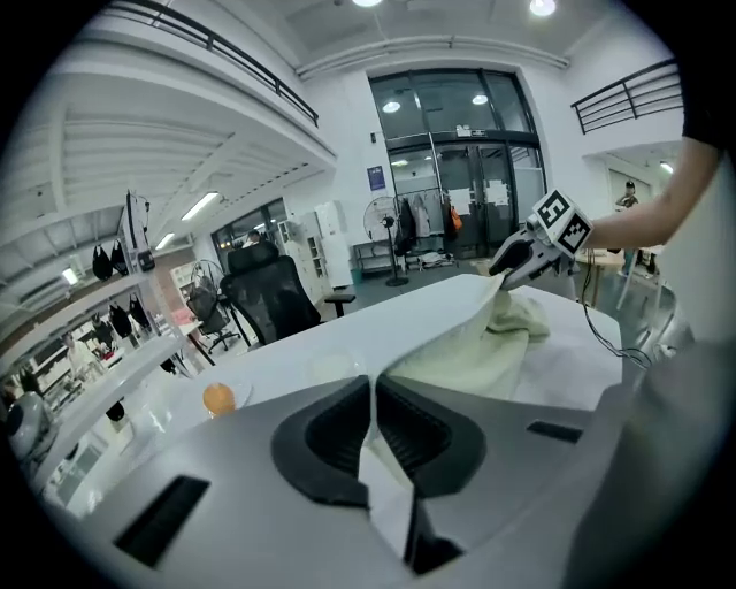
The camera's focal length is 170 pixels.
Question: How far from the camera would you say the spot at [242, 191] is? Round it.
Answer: 314cm

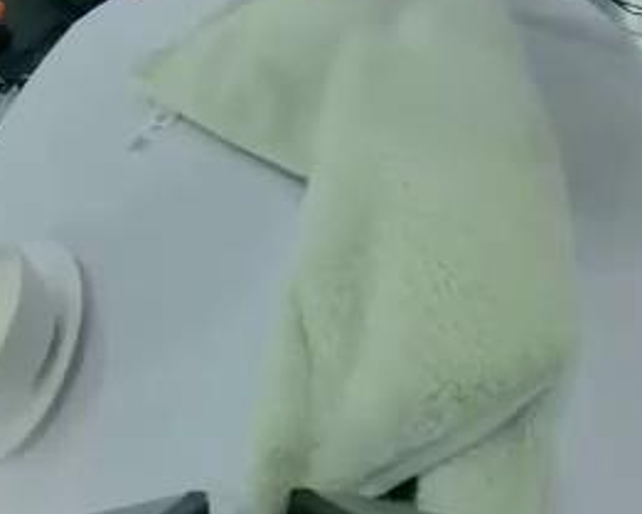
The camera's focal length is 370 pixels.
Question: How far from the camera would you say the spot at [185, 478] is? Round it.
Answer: 13cm

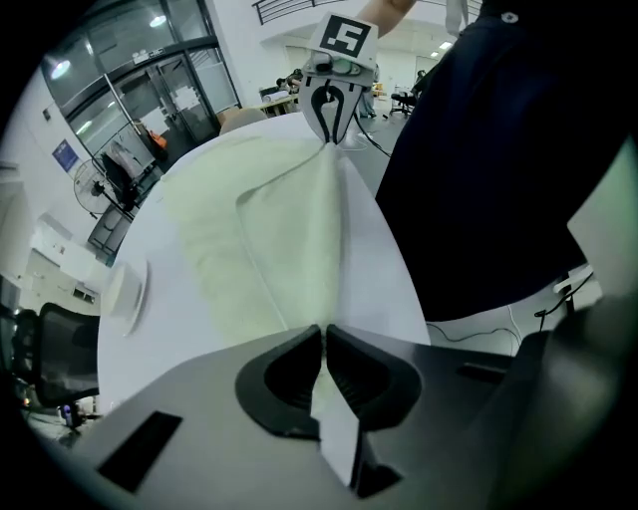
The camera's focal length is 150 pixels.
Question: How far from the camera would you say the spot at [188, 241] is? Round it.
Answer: 20cm

